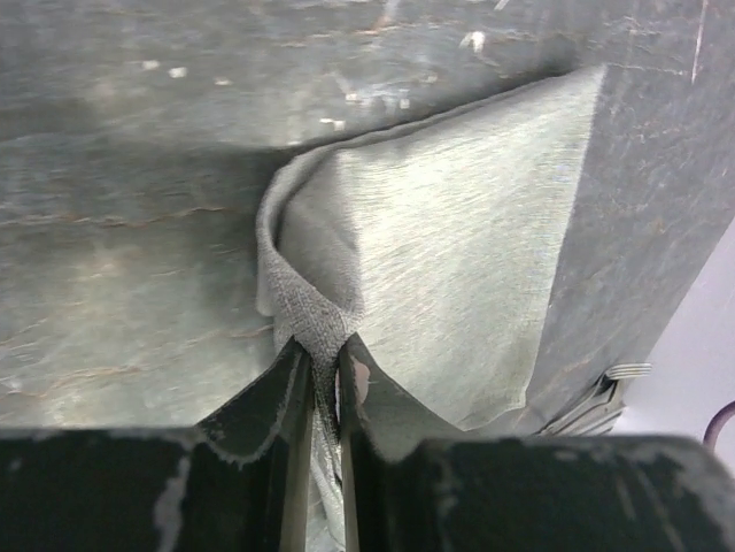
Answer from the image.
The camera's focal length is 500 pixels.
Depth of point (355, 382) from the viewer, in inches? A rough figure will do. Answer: Roughly 4 in.
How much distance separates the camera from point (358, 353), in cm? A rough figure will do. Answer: Roughly 12 cm.
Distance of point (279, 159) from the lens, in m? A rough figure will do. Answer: Roughly 0.17 m.
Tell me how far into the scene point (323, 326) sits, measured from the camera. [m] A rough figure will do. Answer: Roughly 0.13 m.
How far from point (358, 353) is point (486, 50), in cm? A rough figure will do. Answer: Roughly 15 cm.
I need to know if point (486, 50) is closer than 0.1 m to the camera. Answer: No.
